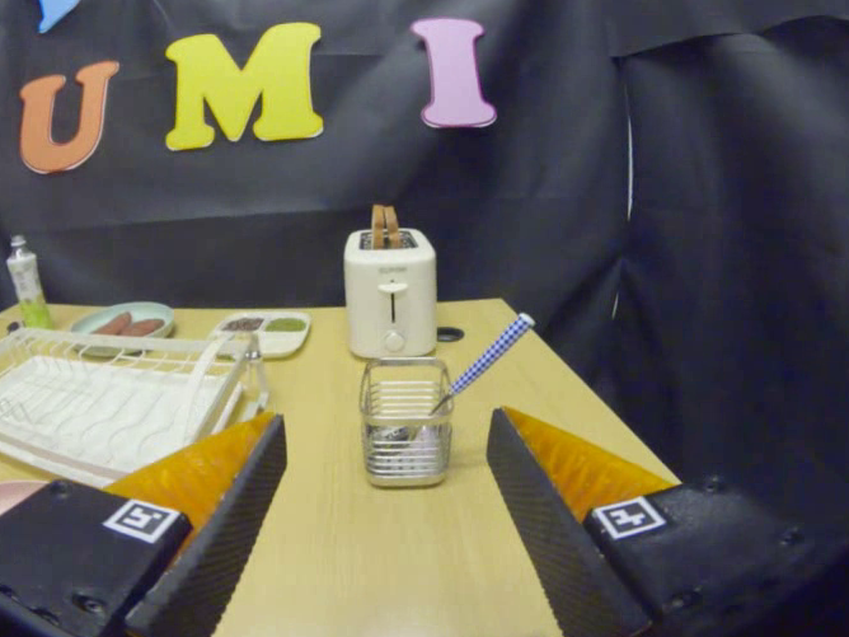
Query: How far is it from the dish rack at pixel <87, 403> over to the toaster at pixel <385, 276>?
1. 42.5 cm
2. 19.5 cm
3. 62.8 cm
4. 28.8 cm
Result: 1. 42.5 cm
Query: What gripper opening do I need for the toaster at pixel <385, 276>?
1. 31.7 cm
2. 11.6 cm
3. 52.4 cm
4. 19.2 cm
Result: 2. 11.6 cm
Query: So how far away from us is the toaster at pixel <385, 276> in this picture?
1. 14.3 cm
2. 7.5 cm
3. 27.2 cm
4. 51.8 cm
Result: 4. 51.8 cm
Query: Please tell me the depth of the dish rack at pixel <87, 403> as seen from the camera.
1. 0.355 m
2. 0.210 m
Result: 1. 0.355 m
